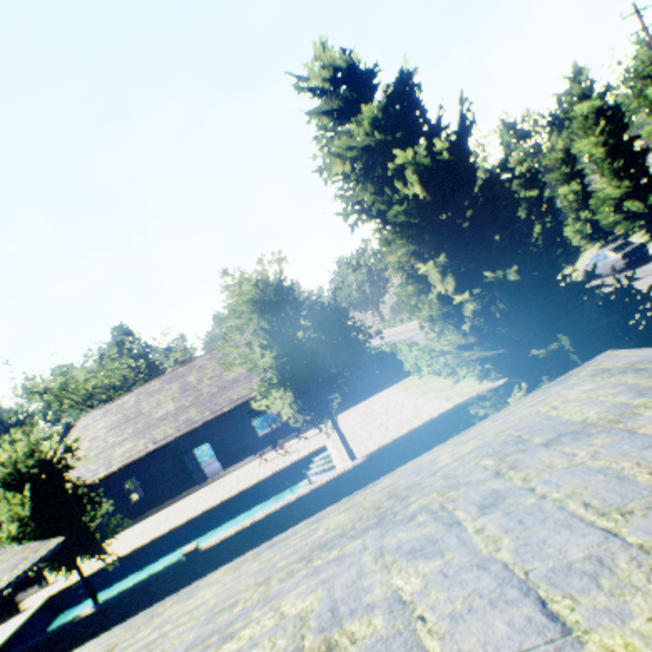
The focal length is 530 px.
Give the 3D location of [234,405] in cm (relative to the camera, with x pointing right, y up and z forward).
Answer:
(-595, -532, 3537)

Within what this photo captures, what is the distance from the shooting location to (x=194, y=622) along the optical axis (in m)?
2.92

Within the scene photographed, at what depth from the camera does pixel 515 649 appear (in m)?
1.33

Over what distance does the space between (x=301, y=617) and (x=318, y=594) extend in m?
0.16

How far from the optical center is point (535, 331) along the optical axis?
35.1 feet

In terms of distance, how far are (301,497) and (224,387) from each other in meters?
22.2

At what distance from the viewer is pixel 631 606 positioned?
136 cm

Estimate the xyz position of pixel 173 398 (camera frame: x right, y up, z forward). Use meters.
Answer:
(-10.70, -5.21, 37.94)

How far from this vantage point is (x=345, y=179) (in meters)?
12.4

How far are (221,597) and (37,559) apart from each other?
25.1ft

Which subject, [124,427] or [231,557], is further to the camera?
[124,427]

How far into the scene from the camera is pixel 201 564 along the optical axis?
50.7ft

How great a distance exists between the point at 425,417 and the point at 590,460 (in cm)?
1875

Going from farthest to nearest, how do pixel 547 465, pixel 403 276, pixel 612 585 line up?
pixel 403 276, pixel 547 465, pixel 612 585

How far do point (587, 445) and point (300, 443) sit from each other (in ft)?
92.6

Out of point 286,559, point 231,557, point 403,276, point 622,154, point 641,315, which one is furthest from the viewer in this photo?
point 622,154

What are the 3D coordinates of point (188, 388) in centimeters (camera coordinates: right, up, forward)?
(-972, -454, 3825)

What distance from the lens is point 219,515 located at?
83.5 feet

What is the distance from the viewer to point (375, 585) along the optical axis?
1.92 m

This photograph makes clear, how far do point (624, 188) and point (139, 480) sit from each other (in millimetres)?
36684

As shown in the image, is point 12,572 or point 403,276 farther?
point 403,276

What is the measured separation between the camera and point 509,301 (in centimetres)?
1036
